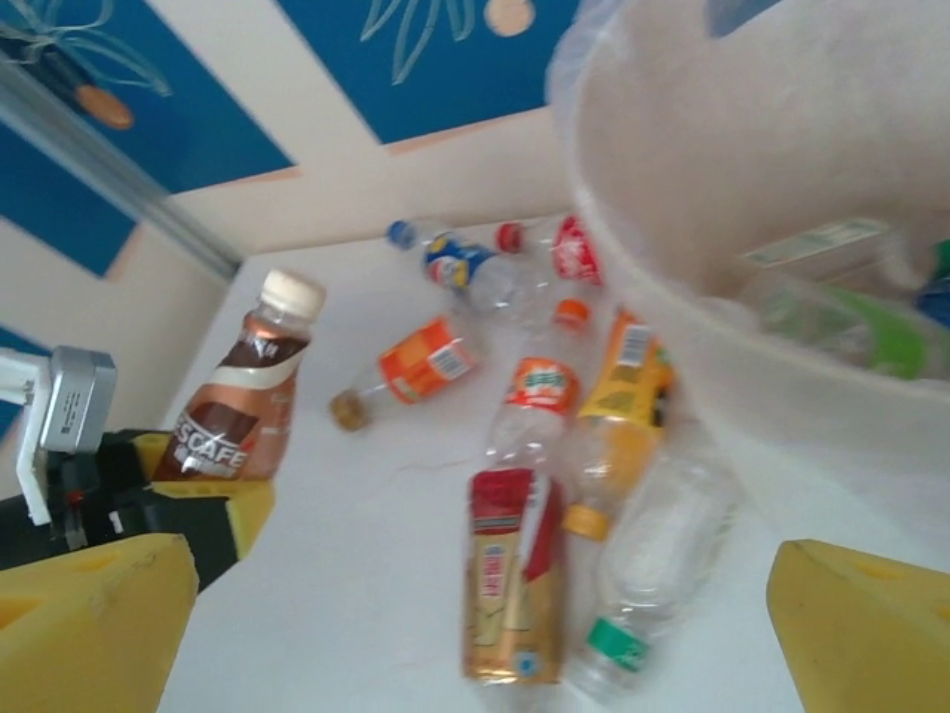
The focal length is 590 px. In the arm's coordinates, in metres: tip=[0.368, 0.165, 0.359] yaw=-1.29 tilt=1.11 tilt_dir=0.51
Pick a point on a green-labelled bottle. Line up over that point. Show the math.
Green-labelled bottle: pixel (855, 326)
Spot straight below the gripper: (720, 701)
Error right in the image: about 0.100 m
Error up in the image: about 0.121 m
Image right, in the arm's axes = (cos(yaw), sin(yaw)) = (cos(-1.29), sin(-1.29)) = (0.277, -0.961)
Image up, in the arm's axes = (-sin(yaw), cos(yaw)) = (0.961, 0.277)
Move = error right * image right + error up * image up = 0.100 * (0.277, -0.961) + 0.121 * (0.961, 0.277) = (0.144, -0.063) m
Goal = tip + move = (0.368, 0.165) + (0.144, -0.063) = (0.512, 0.102) m
Length of the move = sqrt(0.144^2 + (-0.063)^2) = 0.157 m
Lined up already (within 0.02 m)? 0.157 >= 0.02, so no
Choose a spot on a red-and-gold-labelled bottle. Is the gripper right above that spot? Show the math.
Red-and-gold-labelled bottle: pixel (512, 593)
Spot straight below the gripper: (720, 701)
Error right in the image: about -0.109 m
Error up in the image: about 0.060 m
Image right, in the arm's axes = (cos(yaw), sin(yaw)) = (cos(-1.29), sin(-1.29)) = (0.277, -0.961)
Image up, in the arm's axes = (-sin(yaw), cos(yaw)) = (0.961, 0.277)
Move = error right * image right + error up * image up = -0.109 * (0.277, -0.961) + 0.060 * (0.961, 0.277) = (0.027, 0.121) m
Goal = tip + move = (0.368, 0.165) + (0.027, 0.121) = (0.395, 0.286) m
Length of the move = sqrt(0.027^2 + 0.121^2) = 0.124 m
Lined up (within 0.02 m)? 0.124 >= 0.02, so no
